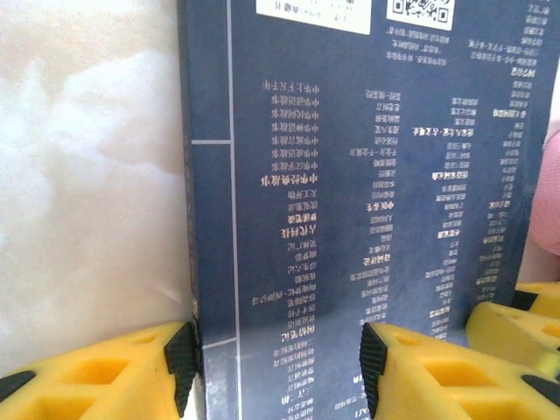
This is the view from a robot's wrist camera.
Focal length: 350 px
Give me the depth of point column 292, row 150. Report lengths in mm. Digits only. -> 87
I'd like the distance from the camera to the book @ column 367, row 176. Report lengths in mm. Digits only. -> 99
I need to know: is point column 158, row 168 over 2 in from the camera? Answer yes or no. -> Yes
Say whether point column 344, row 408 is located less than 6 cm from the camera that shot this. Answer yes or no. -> No
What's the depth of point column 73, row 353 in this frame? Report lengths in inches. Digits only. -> 2.8
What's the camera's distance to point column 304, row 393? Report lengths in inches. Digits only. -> 4.1
